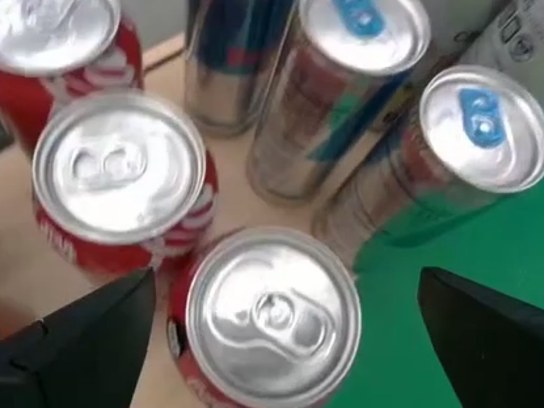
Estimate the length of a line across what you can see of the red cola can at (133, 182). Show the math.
True span ≈ 5.8 cm
Endpoints: (34, 187), (216, 178)
Span in the image = √((216 − 34)² + (187 − 178)²) = 182 px
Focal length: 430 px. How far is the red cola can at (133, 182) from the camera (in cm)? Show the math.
Distance from the camera = focal length × true span ÷ span in the image = 430 × 5.8 ÷ 182 = 13.7 cm
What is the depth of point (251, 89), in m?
0.24
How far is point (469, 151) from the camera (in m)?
0.15
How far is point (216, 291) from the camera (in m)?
0.13
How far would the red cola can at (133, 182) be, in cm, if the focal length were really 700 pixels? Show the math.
Distance from the camera = focal length × true span ÷ span in the image = 700 × 5.8 ÷ 182 = 22.3 cm
